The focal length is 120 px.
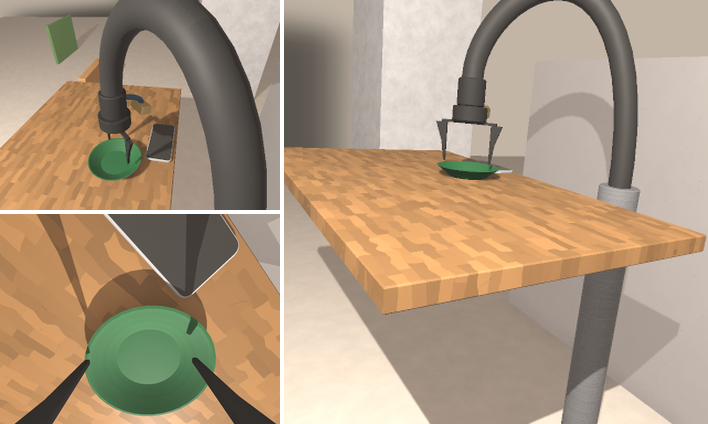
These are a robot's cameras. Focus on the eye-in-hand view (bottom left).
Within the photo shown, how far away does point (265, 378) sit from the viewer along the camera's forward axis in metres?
0.172

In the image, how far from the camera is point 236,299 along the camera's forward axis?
0.450 ft

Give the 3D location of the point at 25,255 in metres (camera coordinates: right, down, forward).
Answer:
(-0.116, -0.064, 0.120)

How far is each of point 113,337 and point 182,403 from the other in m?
0.123

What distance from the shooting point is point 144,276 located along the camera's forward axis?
0.419ft

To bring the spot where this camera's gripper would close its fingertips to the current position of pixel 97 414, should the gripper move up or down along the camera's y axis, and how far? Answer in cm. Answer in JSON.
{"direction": "down", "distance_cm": 10.6}

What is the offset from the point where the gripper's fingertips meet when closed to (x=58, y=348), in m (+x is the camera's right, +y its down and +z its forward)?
(-0.105, -0.006, 0.028)

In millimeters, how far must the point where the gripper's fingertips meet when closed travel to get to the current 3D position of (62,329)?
101

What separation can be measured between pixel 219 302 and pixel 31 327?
22.4 cm

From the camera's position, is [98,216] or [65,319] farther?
[65,319]

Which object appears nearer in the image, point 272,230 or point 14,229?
point 14,229

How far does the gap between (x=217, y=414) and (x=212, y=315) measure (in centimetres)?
17.1

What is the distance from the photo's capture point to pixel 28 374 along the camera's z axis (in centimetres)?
16.2

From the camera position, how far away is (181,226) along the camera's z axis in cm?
10.8

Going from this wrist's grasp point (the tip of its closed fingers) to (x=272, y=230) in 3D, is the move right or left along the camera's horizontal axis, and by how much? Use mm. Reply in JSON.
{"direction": "right", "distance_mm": 463}

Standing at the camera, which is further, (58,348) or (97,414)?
(97,414)

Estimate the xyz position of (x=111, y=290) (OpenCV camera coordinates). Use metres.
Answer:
(-0.032, -0.032, 0.131)

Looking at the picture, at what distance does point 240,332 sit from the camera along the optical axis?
149 mm

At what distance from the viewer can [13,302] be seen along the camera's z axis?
0.437 feet

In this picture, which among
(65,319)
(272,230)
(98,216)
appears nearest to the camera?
(98,216)

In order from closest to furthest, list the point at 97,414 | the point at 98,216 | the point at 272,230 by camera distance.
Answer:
the point at 98,216
the point at 97,414
the point at 272,230

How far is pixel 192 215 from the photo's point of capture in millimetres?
106

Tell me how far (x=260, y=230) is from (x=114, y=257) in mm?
634

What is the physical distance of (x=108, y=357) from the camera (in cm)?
14.6

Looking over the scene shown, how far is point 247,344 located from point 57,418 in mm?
298

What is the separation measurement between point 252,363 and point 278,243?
552 millimetres

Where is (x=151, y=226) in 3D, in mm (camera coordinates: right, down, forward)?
(10, -84, 107)
